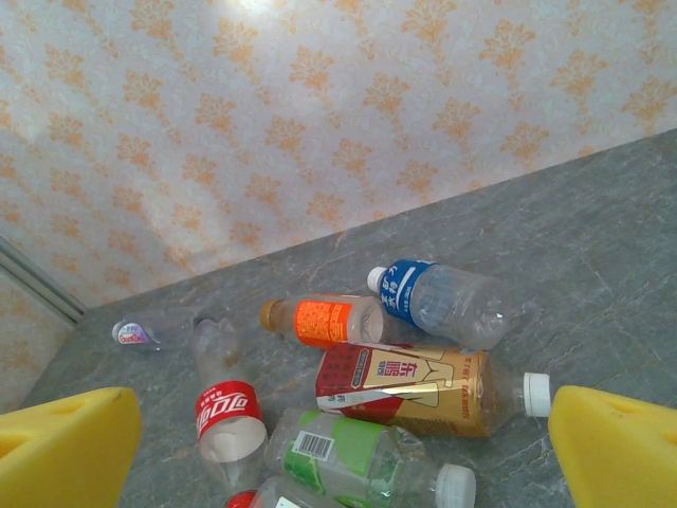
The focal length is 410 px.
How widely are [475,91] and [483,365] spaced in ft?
1.114

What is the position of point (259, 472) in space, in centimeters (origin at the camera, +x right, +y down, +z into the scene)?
(-7.1, 19.0, 35.2)

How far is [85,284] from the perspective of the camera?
2.552 ft

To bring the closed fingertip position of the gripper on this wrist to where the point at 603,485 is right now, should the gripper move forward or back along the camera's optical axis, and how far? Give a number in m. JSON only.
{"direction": "back", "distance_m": 0.017}

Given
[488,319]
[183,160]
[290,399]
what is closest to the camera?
[488,319]

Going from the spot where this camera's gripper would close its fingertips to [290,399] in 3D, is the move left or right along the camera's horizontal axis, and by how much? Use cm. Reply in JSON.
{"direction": "left", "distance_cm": 5.6}

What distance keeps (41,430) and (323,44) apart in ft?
1.590

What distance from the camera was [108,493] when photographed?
8.3cm

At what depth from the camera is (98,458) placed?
80mm

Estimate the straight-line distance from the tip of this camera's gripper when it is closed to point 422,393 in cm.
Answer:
23.5

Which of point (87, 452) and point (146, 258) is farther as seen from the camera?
point (146, 258)

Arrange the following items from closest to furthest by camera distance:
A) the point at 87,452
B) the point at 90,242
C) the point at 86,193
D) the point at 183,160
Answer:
the point at 87,452 → the point at 183,160 → the point at 86,193 → the point at 90,242

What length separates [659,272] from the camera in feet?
1.193

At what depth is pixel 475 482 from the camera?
0.943 ft

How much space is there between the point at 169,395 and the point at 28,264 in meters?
0.449

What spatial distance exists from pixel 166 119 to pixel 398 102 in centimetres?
30.6

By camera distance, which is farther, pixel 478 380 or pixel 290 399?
pixel 290 399

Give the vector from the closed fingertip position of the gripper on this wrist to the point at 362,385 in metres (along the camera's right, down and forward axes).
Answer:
(0.015, 0.073, 0.239)

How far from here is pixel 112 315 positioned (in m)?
0.734

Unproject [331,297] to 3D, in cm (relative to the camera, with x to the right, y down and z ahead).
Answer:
(-1.1, 4.9, 42.8)

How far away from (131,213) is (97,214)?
6.0 centimetres

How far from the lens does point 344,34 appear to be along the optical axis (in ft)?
1.526

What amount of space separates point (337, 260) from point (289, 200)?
0.405 ft

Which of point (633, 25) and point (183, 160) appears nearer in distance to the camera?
point (633, 25)

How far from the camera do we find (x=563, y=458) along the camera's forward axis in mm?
89

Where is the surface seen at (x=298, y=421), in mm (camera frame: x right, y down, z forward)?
(-36, 141, 341)

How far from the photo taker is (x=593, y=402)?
0.262ft
